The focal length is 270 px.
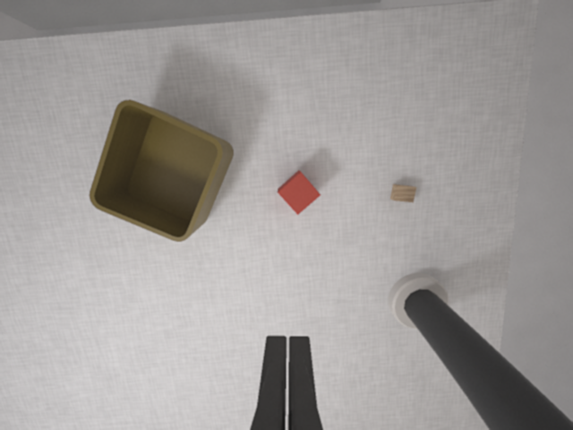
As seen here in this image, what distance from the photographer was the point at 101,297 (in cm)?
42.9

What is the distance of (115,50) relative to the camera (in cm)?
35.3

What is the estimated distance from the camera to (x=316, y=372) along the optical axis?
0.469m

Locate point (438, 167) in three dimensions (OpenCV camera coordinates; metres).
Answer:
(0.224, -0.071, 0.395)

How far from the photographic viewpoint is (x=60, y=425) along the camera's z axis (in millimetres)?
482

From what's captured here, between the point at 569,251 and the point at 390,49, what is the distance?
1292 millimetres

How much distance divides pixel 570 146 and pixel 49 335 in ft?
5.275

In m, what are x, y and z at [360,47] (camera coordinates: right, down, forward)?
(0.099, -0.223, 0.358)

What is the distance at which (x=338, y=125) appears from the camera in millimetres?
380

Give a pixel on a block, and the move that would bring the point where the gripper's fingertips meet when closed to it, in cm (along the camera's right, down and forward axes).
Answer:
[298,192], offset (1.6, -8.7, 24.6)

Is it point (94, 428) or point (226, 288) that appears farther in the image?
point (94, 428)

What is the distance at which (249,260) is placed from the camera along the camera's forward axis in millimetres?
421

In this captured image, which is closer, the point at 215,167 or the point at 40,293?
the point at 215,167

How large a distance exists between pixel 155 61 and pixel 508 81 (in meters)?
0.483

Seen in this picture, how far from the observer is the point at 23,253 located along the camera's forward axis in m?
0.410

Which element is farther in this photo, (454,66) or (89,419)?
(89,419)

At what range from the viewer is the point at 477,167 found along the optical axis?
0.397 m

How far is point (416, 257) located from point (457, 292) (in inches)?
3.78

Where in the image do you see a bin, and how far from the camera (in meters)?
(158, 171), 0.385 meters
